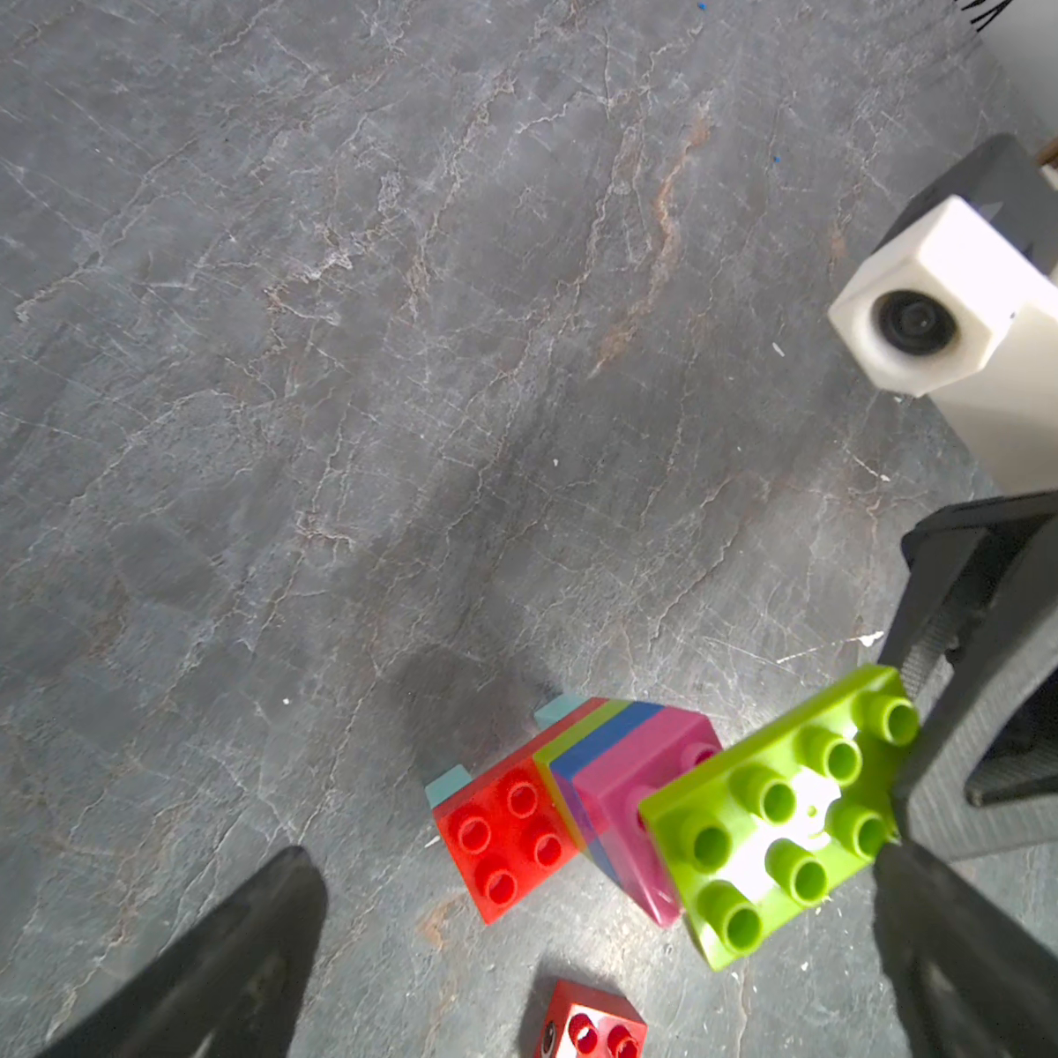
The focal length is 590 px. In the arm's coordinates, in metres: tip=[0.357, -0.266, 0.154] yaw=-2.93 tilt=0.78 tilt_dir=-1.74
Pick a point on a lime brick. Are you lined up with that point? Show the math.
Lime brick: at (773, 815)
Where the gripper would land, going straight down: (495, 784)
Offset right in the picture ≈ 0.040 m
Offset up in the picture ≈ 0.003 m
Picture right, in the arm's axes = (cos(yaw), sin(yaw)) = (cos(-2.93), sin(-2.93)) = (-0.978, -0.210)
Picture up, in the arm's axes = (-sin(yaw), cos(yaw)) = (0.210, -0.978)
Move = offset right × picture right + offset up × picture up = 0.040 × (-0.978, -0.210) + 0.003 × (0.210, -0.978) = (-0.038, -0.011) m
Target = tip + move = (0.357, -0.266) + (-0.038, -0.011) = (0.319, -0.277) m
Distance to move = √((-0.038)² + (-0.011)²) = 0.040 m
Lined up (within 0.02 m)? 0.040 ≥ 0.02, so no
